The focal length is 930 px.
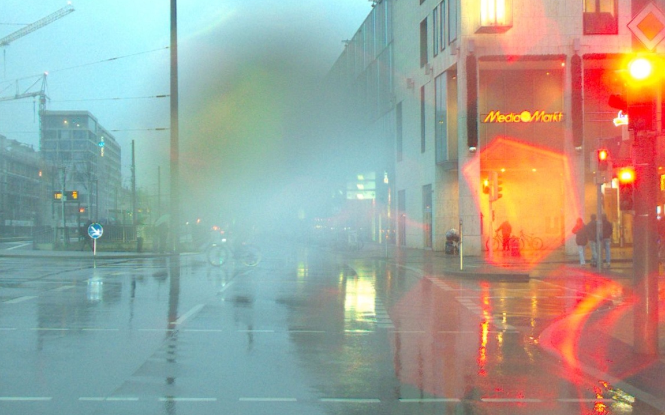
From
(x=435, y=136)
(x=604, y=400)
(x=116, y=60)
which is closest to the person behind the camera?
(x=604, y=400)

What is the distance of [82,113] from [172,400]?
3252 centimetres

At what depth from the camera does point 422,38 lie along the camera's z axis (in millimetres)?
55006

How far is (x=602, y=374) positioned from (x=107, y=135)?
3200 cm

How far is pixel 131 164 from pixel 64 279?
5392 mm

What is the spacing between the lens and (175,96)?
4537 cm

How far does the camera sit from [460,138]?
151 feet

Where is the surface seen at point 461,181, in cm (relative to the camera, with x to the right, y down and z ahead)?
(632, -120, 4615)

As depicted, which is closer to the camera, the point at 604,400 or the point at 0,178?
the point at 604,400

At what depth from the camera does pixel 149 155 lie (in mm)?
39119

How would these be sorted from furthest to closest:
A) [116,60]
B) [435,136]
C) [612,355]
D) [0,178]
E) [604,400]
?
[435,136] > [116,60] > [0,178] > [612,355] > [604,400]

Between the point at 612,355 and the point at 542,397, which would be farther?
the point at 612,355

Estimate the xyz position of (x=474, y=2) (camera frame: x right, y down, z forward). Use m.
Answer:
(1.68, -2.32, 11.18)

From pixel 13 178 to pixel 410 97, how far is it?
26390 mm

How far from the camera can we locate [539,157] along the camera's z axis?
49124mm

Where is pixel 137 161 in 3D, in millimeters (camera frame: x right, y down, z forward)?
(-8265, -1881, 39216)

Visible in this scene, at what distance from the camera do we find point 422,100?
55319 millimetres

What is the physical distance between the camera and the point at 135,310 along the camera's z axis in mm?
39047

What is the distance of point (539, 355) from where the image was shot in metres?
10.9

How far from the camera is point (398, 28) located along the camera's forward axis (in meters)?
61.9

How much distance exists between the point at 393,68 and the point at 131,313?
32076 mm

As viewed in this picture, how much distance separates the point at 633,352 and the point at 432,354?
41.4 m

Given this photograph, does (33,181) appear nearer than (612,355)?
No
